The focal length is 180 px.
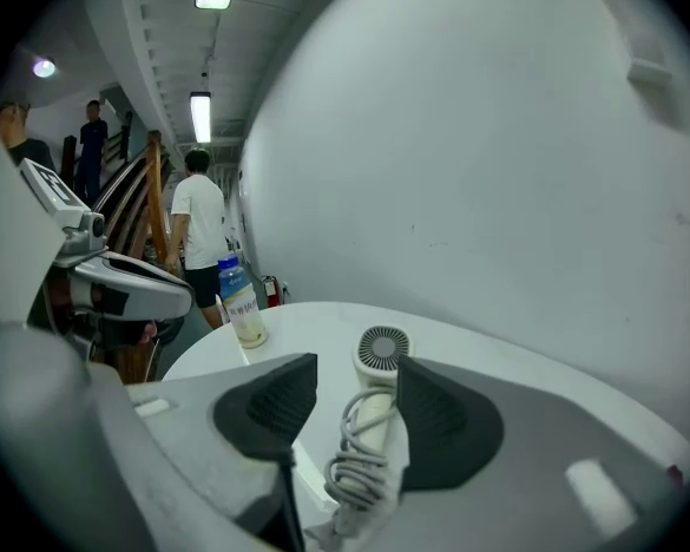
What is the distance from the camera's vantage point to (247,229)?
2.807 meters

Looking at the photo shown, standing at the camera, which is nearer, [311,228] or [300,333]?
[300,333]

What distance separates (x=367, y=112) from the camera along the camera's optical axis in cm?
43.4

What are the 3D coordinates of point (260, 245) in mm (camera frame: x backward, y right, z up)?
(-2165, -1092, 378)

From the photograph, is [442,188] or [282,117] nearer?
[442,188]

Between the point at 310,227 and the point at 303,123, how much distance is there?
56.2 cm

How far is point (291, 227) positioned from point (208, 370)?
0.971 meters

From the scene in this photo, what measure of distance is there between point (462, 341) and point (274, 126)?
5.563 feet

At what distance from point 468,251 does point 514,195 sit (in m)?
0.150

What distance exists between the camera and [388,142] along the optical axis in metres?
0.414

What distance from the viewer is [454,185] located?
32.0 centimetres

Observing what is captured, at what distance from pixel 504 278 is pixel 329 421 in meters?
0.406

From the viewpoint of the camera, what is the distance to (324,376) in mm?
293

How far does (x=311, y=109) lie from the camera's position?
0.658 meters

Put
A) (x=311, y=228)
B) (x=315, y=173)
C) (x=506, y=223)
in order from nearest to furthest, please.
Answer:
1. (x=506, y=223)
2. (x=315, y=173)
3. (x=311, y=228)

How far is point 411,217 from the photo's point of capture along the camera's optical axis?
433mm

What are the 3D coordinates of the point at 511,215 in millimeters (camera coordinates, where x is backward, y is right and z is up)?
(-246, 314, 113)

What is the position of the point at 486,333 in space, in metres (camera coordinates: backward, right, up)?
(-0.334, 0.325, -0.137)

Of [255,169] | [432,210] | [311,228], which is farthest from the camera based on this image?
[255,169]

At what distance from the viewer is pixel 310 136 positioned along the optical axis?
0.716m

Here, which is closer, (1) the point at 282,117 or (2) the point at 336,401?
(2) the point at 336,401

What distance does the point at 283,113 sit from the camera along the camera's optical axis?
91.4 cm

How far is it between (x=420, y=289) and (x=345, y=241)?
35.4cm
